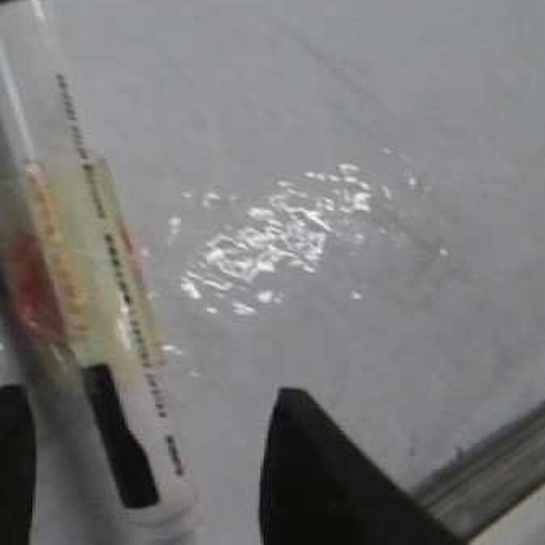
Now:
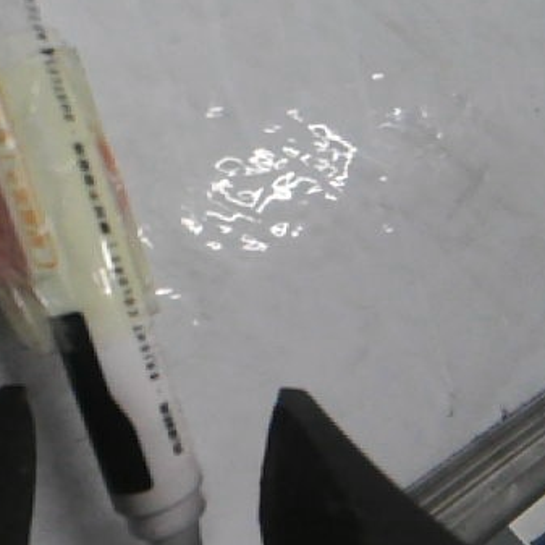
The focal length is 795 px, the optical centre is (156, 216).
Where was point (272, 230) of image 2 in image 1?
[259, 296]
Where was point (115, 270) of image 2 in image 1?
[134, 332]
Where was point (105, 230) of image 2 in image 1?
[127, 301]
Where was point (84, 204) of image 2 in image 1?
[112, 281]
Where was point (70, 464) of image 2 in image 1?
[93, 489]
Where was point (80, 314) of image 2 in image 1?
[105, 365]
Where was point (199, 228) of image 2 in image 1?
[198, 296]
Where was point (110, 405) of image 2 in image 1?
[126, 435]
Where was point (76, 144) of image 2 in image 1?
[107, 235]
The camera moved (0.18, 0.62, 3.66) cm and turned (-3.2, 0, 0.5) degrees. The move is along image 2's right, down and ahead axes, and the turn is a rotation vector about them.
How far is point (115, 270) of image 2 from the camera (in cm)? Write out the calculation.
Same point in image 1: (134, 332)
Lens distortion: small
With the camera's turn undone = (134, 332) rotated by (3.2, 0, -0.5) degrees = (135, 287)
Shift in x = 135 - 115 = 20 px
Pixels from centre = 135 - 156 = -21 px
Depth = (focal length * move right - pixels from centre * move ahead) / shift = (795 * 0.18 - (-21) * 3.66) / 20 = (143.1 - (-76.86)) / 20 = 219.96 / 20 = 11.0 cm
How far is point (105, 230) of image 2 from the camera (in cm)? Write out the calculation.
Same point in image 1: (127, 301)
Lens distortion: small
With the camera's turn undone = (127, 301) rotated by (3.2, 0, -0.5) degrees = (128, 257)
Shift in y = 257 - 230 = 27 px
Pixels from centre = 257 - 216 = 41 px
Depth = (focal length * move down - pixels from centre * move ahead) / shift = (795 * 0.62 - 41 * 3.66) / 27 = (492.9 - 150.06) / 27 = 342.84 / 27 = 12.7 cm
